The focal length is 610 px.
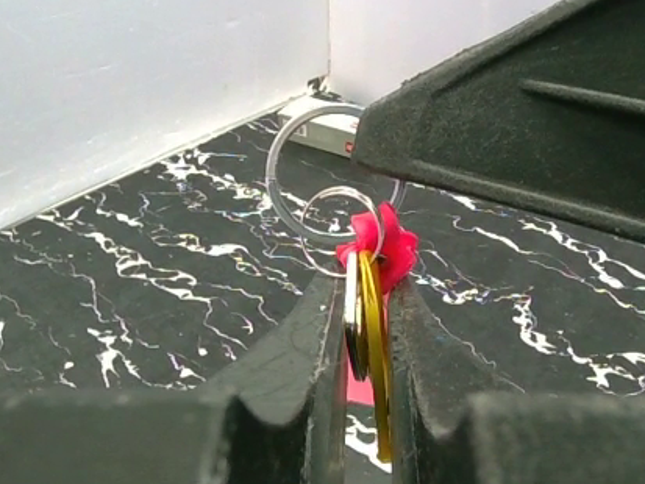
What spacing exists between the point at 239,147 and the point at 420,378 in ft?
2.10

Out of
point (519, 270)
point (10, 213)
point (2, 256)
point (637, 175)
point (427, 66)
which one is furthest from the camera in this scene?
point (427, 66)

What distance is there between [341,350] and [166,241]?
46.0 cm

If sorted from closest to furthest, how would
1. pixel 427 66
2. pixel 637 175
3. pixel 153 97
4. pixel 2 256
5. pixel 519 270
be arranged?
pixel 637 175
pixel 519 270
pixel 2 256
pixel 153 97
pixel 427 66

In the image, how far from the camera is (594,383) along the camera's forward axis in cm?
41.0

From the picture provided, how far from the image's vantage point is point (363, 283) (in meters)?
0.12

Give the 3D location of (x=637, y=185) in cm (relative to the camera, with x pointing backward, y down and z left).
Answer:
(-11.2, -1.1, -6.0)

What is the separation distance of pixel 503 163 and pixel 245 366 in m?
0.06

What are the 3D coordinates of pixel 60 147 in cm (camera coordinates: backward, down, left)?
(-62.2, -9.4, 25.8)

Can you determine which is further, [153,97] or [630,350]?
[153,97]

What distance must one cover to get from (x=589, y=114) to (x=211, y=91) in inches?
26.42

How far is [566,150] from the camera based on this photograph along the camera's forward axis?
0.374 feet

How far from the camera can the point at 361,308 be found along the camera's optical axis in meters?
0.12

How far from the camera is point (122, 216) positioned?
593 mm

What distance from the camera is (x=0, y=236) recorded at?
0.57 m

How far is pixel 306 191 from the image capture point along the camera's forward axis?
623mm

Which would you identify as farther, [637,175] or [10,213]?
[10,213]

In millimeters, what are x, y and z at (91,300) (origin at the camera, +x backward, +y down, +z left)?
(-496, 45, 179)

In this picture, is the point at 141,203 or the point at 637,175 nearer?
the point at 637,175

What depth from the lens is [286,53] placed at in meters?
0.81

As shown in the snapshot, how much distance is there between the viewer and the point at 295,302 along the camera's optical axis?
48.9 centimetres

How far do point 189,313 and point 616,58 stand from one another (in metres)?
0.41

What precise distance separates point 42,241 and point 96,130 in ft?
0.46
